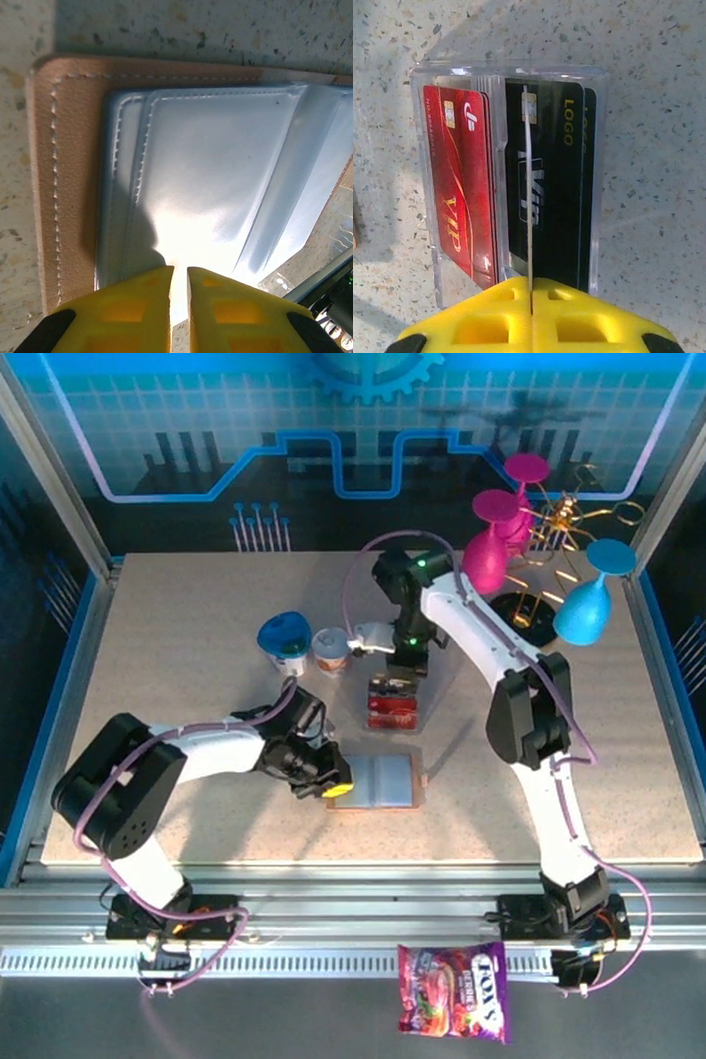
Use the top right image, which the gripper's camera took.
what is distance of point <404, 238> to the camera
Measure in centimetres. 19.7 centimetres
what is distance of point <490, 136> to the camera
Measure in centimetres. 12.2 centimetres
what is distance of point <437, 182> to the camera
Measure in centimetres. 16.9 centimetres
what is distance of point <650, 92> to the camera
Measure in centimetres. 16.2 centimetres
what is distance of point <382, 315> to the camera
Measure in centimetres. 21.6 centimetres
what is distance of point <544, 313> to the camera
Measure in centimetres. 7.1 centimetres
